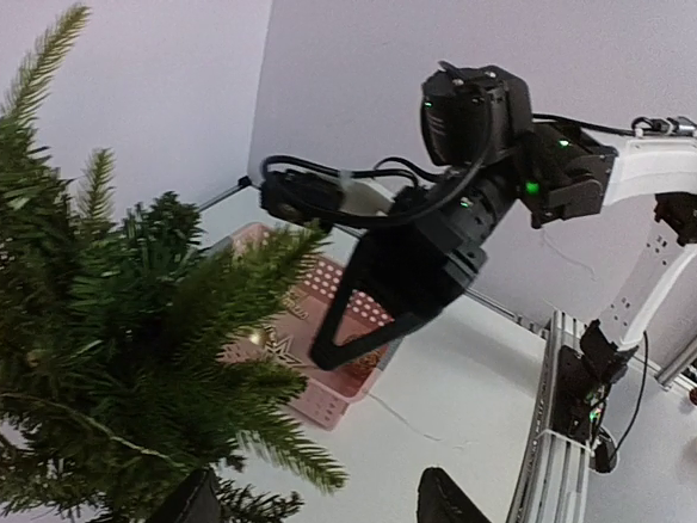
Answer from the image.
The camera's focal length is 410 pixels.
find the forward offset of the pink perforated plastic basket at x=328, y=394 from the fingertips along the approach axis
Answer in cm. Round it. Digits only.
28

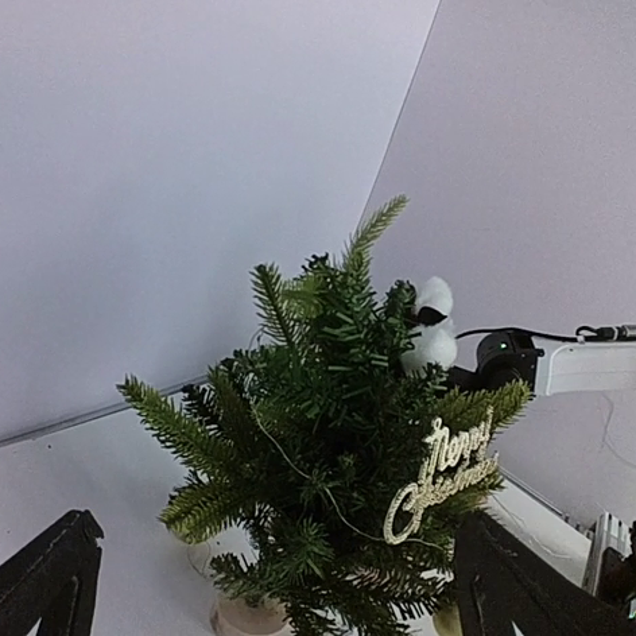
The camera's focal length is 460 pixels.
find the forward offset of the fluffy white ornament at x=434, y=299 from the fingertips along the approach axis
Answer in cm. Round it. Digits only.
19

